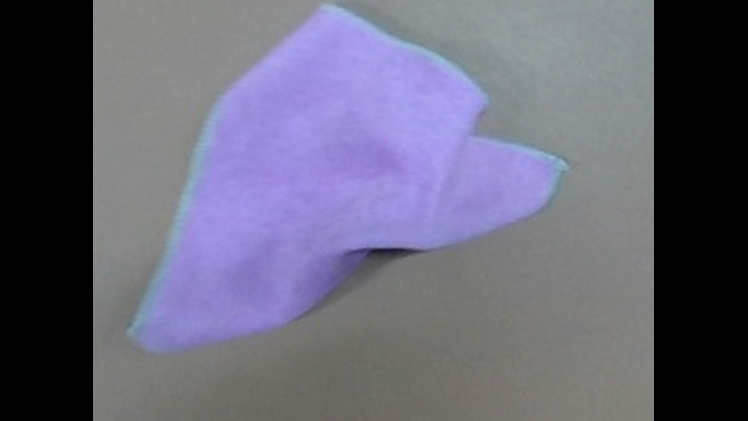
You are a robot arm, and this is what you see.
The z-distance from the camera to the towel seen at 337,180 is 19.2in.
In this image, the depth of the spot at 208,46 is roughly 19.3in.
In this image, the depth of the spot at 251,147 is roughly 19.3in.
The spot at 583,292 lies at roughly 19.2in from the camera.
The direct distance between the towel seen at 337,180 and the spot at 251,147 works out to 2.1in.
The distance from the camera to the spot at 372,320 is 19.5in.
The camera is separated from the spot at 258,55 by 19.2in.
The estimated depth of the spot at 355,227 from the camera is 19.3in.
